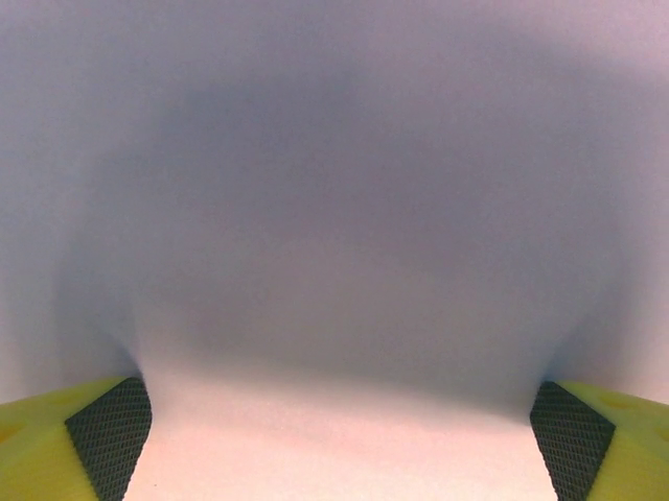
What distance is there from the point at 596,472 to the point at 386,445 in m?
0.042

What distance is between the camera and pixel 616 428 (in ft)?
0.216

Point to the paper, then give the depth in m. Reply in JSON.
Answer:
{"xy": [335, 209], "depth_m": 0.080}

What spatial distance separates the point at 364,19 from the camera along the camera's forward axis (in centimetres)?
7.2

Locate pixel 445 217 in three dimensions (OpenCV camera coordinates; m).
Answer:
(0.022, -0.006, 0.081)

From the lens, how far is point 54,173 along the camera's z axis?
7.9cm

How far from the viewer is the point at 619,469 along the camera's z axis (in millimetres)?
65

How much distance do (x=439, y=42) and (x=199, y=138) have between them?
4.8cm

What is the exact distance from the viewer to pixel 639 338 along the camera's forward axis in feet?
0.286

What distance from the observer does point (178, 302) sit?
8.5cm

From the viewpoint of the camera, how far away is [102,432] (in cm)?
7.6

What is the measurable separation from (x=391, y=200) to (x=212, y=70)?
0.041 metres

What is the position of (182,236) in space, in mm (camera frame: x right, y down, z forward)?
(-31, -3, 82)

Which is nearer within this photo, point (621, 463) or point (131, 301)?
point (621, 463)

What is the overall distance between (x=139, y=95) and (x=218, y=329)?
0.159 feet

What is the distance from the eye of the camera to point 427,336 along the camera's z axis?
87 millimetres
